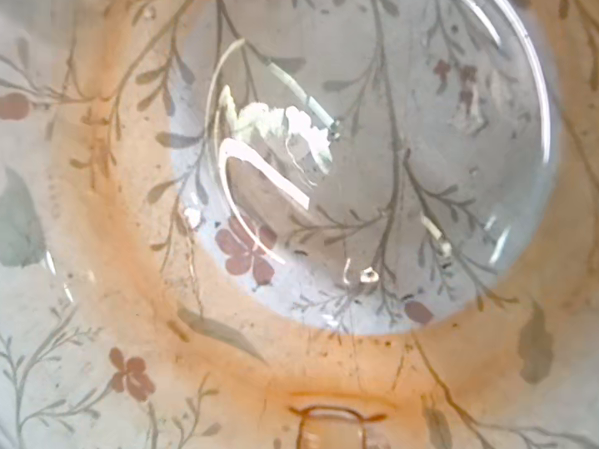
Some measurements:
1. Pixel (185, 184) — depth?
15.1 cm or so.
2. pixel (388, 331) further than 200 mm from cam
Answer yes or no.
No.
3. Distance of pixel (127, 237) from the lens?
Approximately 15.4 cm.
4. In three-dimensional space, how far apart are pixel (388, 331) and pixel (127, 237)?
Straight line: 7.5 cm.
